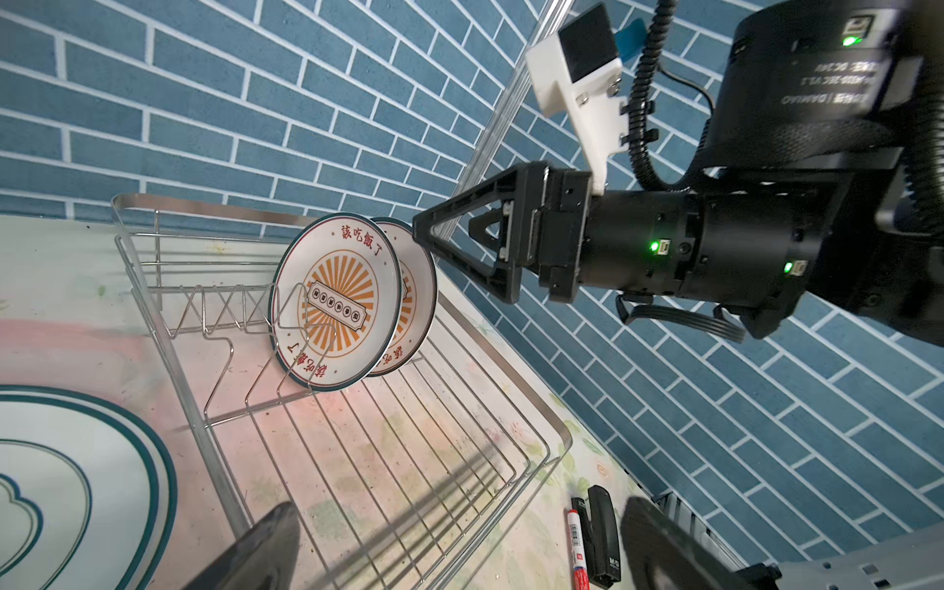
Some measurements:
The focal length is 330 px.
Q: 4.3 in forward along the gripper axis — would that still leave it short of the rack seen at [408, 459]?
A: yes
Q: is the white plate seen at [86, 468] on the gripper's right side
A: no
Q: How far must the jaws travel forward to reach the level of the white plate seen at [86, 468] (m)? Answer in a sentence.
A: The white plate seen at [86, 468] lies ahead of the gripper tips, along the gripper axis, by 0.101 m.
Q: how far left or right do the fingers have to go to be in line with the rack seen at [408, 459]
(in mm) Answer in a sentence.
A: To line the gripper up with the rack seen at [408, 459], it needs to move 56 mm to the left.
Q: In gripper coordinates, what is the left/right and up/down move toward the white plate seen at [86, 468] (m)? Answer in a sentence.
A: Aligning the claw with the white plate seen at [86, 468] in the gripper frame takes 0.253 m to the left and 0.095 m down.
